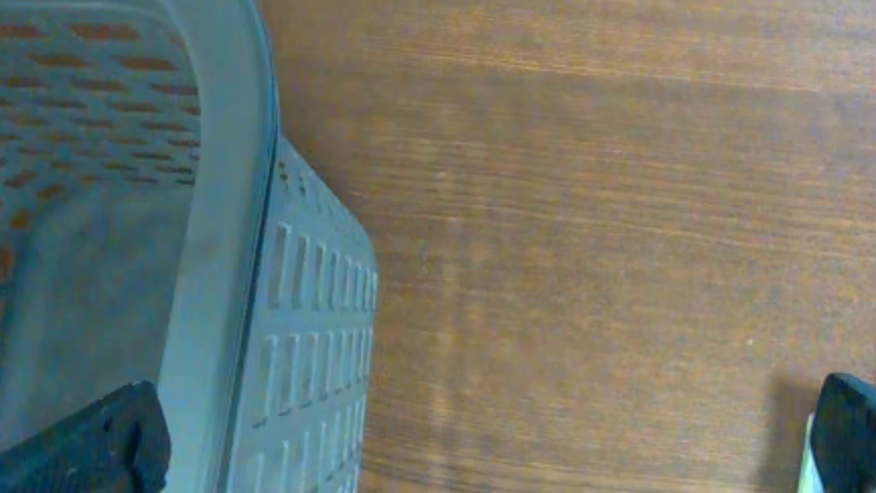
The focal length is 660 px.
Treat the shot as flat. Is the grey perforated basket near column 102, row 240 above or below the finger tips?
Above.

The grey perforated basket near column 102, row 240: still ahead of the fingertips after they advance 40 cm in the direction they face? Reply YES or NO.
NO.

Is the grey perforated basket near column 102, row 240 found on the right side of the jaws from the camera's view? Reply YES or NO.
NO.

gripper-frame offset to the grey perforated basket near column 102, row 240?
Left 26.2 cm / down 15.5 cm / forward 30.3 cm.

